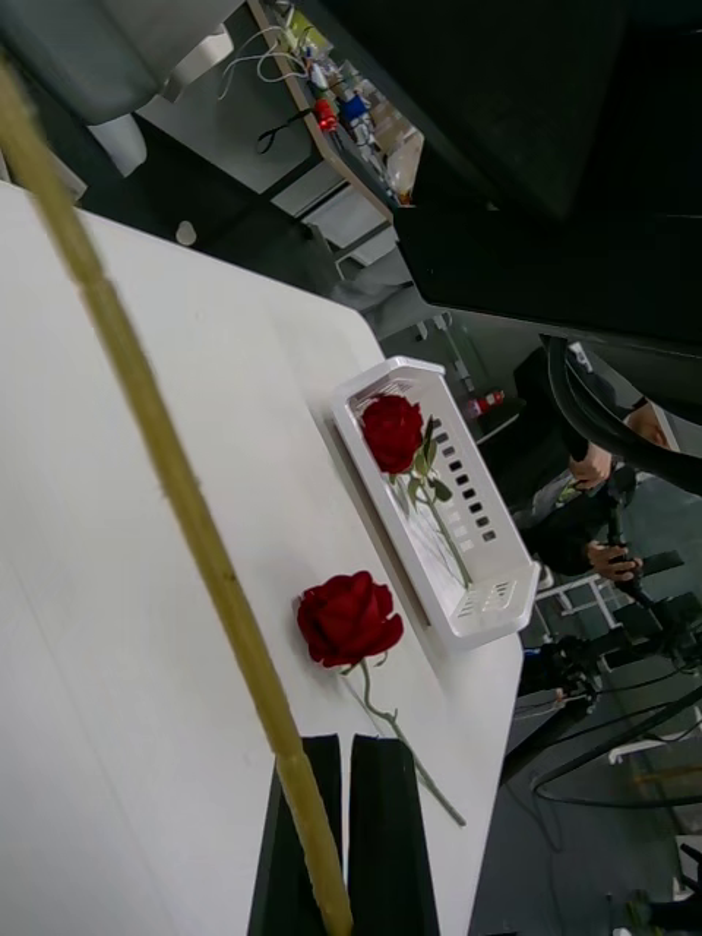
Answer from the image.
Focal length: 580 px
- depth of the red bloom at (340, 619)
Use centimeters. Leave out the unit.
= 48.0
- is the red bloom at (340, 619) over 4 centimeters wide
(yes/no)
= yes
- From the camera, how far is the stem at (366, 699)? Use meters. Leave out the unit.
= 0.533
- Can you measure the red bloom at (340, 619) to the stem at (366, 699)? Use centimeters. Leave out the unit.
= 10.6
